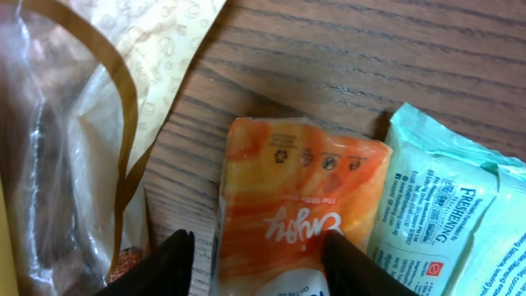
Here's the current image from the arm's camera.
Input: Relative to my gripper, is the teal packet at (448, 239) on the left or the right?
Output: Relative to the gripper, the teal packet at (448, 239) is on the right.
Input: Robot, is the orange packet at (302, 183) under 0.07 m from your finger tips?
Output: yes
